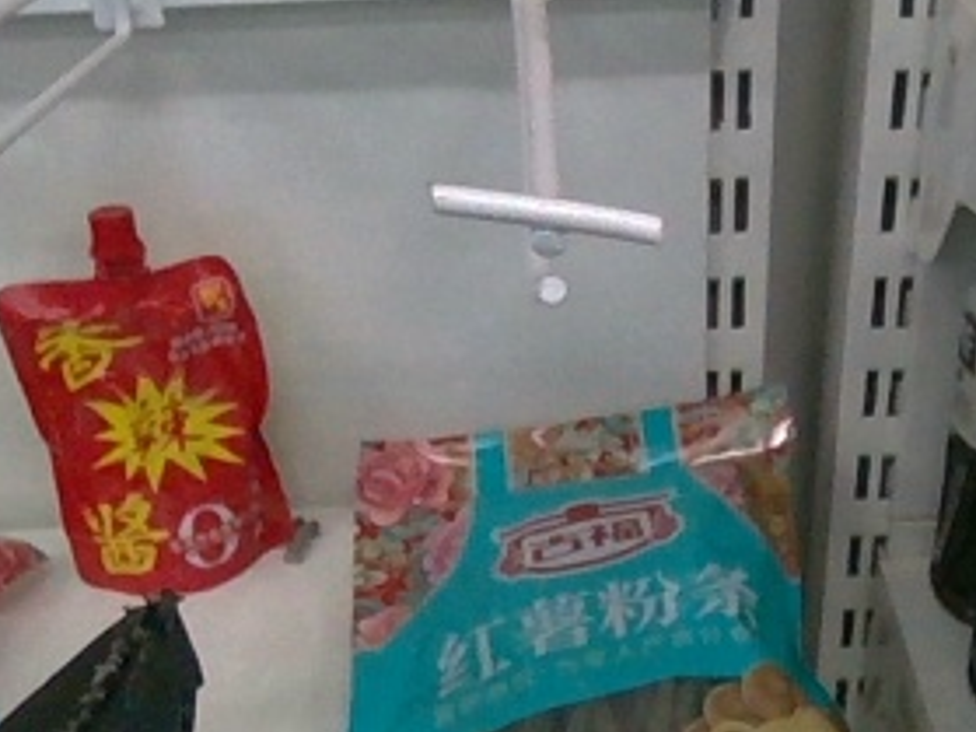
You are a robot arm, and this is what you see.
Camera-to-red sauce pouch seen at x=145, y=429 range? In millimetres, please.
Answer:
About 579mm from the camera.
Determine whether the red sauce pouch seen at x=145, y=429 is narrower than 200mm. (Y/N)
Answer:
Y
